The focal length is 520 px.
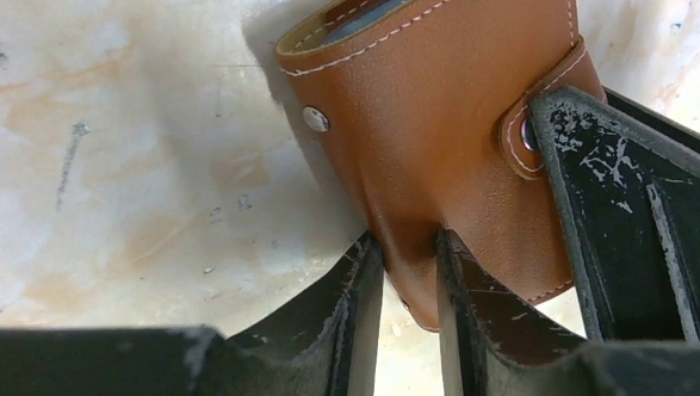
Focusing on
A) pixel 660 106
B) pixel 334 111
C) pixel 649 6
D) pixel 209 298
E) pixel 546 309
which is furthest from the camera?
pixel 546 309

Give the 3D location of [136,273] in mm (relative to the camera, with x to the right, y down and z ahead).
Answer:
(-47, 17, 121)

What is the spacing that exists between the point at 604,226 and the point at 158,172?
0.109 m

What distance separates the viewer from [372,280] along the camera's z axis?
0.448ft

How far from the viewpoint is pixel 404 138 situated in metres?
0.123

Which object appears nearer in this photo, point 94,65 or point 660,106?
point 94,65

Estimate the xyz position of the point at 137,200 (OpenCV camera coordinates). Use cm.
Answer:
(-4.4, 0.0, 11.3)

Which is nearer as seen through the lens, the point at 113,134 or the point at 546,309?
the point at 113,134

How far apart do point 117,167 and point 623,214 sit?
0.118 meters

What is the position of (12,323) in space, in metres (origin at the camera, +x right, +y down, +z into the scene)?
(-0.068, 0.025, 0.113)

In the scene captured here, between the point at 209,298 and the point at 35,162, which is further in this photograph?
the point at 209,298

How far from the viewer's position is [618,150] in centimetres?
12.3

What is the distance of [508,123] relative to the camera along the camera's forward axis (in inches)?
5.29

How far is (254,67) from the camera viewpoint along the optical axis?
111 millimetres

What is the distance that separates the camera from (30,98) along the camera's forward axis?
0.312ft

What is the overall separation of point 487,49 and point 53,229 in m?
0.102

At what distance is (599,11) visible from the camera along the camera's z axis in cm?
15.5

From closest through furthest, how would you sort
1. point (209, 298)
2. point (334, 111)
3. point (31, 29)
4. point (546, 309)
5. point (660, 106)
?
point (31, 29)
point (334, 111)
point (209, 298)
point (660, 106)
point (546, 309)

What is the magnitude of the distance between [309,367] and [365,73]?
0.065m

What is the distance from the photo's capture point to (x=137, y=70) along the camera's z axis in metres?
0.101

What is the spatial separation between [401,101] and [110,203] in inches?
2.56

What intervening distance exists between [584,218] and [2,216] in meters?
0.130

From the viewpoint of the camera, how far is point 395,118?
119mm
